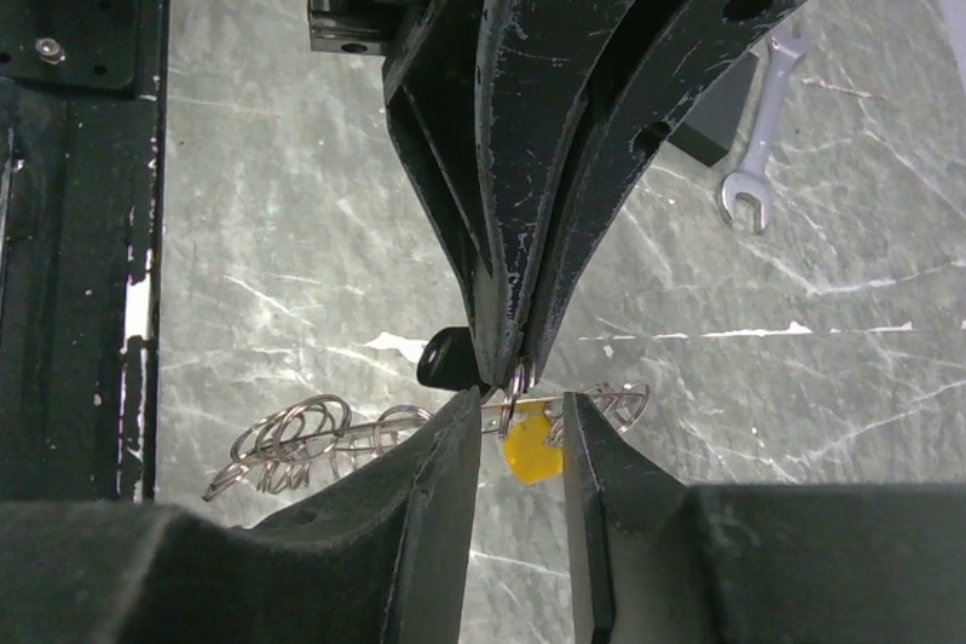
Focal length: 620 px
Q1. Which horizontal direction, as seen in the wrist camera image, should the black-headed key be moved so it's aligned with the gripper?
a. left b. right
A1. b

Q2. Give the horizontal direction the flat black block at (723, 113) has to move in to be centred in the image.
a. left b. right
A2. a

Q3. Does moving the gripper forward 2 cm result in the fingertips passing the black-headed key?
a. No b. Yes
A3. a

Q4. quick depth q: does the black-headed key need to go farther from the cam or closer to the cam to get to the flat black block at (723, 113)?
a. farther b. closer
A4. a

